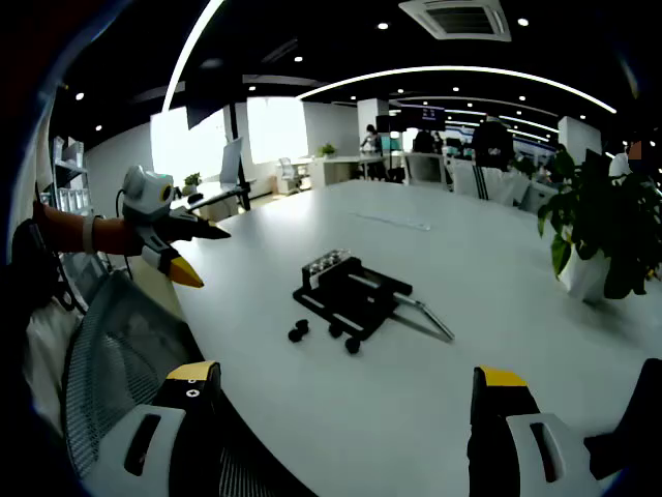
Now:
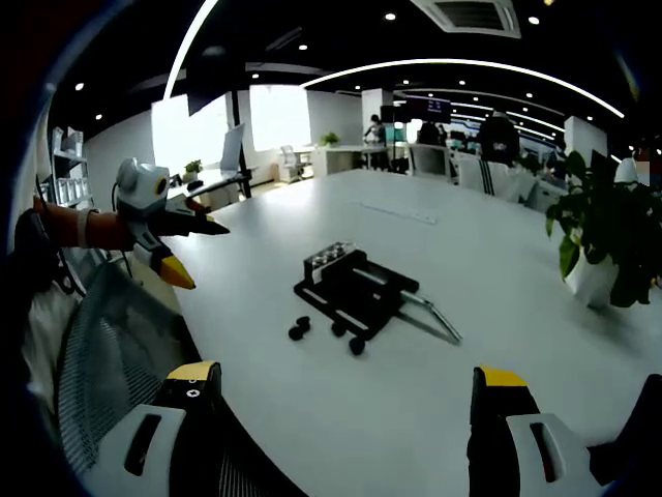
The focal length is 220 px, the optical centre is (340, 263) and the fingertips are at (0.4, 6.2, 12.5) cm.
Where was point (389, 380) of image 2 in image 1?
[384, 377]
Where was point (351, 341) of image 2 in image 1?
[347, 341]
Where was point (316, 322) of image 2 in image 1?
[314, 325]
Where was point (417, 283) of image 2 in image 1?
[410, 286]
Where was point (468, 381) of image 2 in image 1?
[467, 381]
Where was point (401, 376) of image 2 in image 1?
[396, 373]
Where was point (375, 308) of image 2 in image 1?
[370, 310]
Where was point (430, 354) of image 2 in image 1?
[425, 353]
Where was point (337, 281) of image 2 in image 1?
[333, 286]
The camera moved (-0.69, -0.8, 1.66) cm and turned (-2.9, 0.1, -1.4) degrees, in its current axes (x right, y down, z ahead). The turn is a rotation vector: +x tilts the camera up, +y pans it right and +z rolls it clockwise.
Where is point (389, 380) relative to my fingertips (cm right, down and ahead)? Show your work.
Match in image 1: (384, 377)
Lens distortion: noticeable, but triangulation still works here
Corrected for the turn = (384, 377) rotated by (2.9, -0.1, 1.4) degrees = (380, 364)
Parallax in y = 364 − 380 = -16 px
Pixels from centre = 364 − 263 = 101 px
Depth = (focal length × move down − pixels from centre × move ahead) / parallax = (220 × (-0.8) − 101 × 1.66) / (-16) = (-176 − 167.66) / (-16) = -343.66 / (-16) = 21.5 cm
Right of the camera ≈ 5.4 cm
Down from the camera ≈ 12.9 cm
Offset = (right, down, depth) − fingertips = (5.4, 12.9, 21.5) − (0.4, 6.2, 12.5) = (5.0, 6.7, 9.0) cm
If I closed now, would that point be between the fingertips? no
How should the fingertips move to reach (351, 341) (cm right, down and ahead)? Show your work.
Match in image 1: (347, 341)
Lens distortion: small
Corrected for the turn = (347, 341) rotated by (2.9, -0.1, 1.4) degrees = (345, 329)
Parallax in y = 329 − 341 = -12 px
Pixels from centre = 329 − 263 = 66 px
Depth = (focal length × move down − pixels from centre × move ahead) / parallax = (220 × (-0.8) − 66 × 1.66) / (-12) = (-176 − 109.56) / (-12) = -285.56 / (-12) = 23.8 cm
Right of the camera ≈ 1.2 cm
Down from the camera ≈ 8.7 cm
Offset = (right, down, depth) − fingertips = (1.2, 8.7, 23.8) − (0.4, 6.2, 12.5) = (0.8, 2.5, 11.3) cm
If I closed now, would that point be between the fingertips? no
